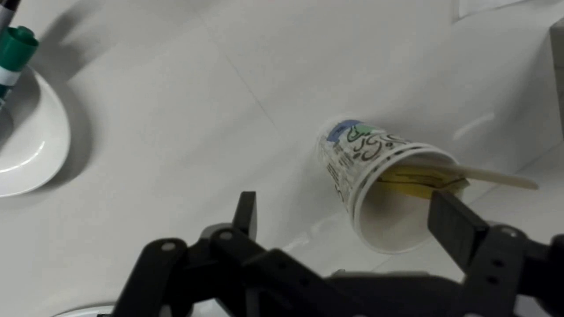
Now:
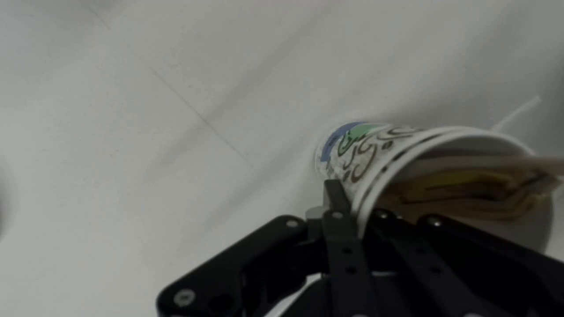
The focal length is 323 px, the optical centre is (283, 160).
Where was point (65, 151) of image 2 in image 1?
[154, 109]
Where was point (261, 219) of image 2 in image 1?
[283, 179]
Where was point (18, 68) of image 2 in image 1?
[134, 44]
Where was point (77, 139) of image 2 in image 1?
[164, 102]
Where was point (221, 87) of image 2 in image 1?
[273, 77]
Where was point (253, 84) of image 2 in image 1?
[296, 77]
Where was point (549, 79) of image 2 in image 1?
[502, 100]
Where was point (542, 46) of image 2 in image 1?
[500, 76]
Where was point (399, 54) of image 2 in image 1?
[401, 69]
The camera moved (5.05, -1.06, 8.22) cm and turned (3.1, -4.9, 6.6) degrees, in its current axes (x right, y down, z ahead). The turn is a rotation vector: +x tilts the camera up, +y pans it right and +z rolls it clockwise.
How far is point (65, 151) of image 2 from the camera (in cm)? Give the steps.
In image 1: (154, 109)
Lens distortion: small
Without the rotation = (154, 109) rotated by (-3.1, 4.9, -6.6) degrees = (182, 141)
Shift in x = 182 − 65 = 117 px
Pixels from centre = 182 − 283 = -101 px
Depth = (focal length × move right − pixels from centre × move ahead) ÷ shift = (323 × 5.05 − (-101) × 8.22) ÷ 117 = (1631.15 − (-830.22)) ÷ 117 = 2461.37 ÷ 117 = 21.0 cm
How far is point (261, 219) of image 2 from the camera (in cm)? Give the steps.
In image 1: (283, 179)
Lens distortion: small
Without the rotation = (283, 179) rotated by (-3.1, 4.9, -6.6) degrees = (314, 195)
Shift in x = 314 − 261 = 53 px
Pixels from centre = 314 − 283 = 31 px
Depth = (focal length × move right − pixels from centre × move ahead) ÷ shift = (323 × 5.05 − 31 × 8.22) ÷ 53 = (1631.15 − 254.82) ÷ 53 = 1376.33 ÷ 53 = 26.0 cm
